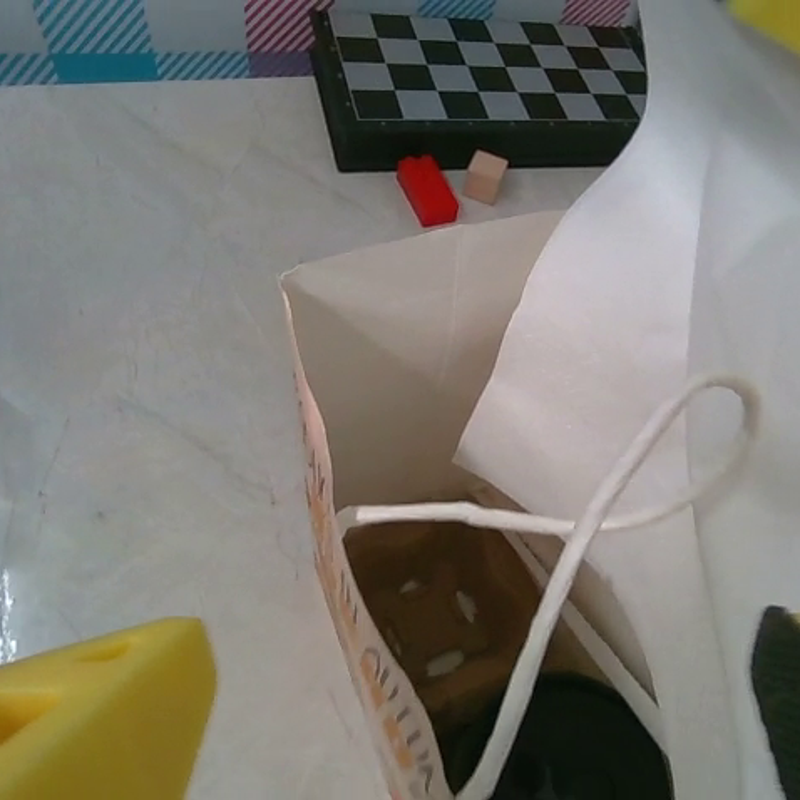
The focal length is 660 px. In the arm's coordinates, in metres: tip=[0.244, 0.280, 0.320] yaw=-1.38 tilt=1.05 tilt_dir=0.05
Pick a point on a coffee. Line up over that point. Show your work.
Coffee: pixel (578, 757)
Spot straight below the gripper: (346, 777)
Offset right in the picture: about 0.082 m
Offset up in the picture: about 0.002 m
Picture right, in the arm's axes = (cos(yaw), sin(yaw)) = (cos(-1.38), sin(-1.38)) = (0.190, -0.982)
Picture up, in the arm's axes = (-sin(yaw), cos(yaw)) = (0.982, 0.190)
Move = offset right * picture right + offset up * picture up = 0.082 * (0.190, -0.982) + 0.002 * (0.982, 0.190) = (0.018, -0.080) m
Goal = tip + move = (0.244, 0.280) + (0.018, -0.080) = (0.262, 0.200) m
Length of the move = sqrt(0.018^2 + (-0.080)^2) = 0.082 m
Already lined up (within 0.02 m)? 0.082 >= 0.02, so no
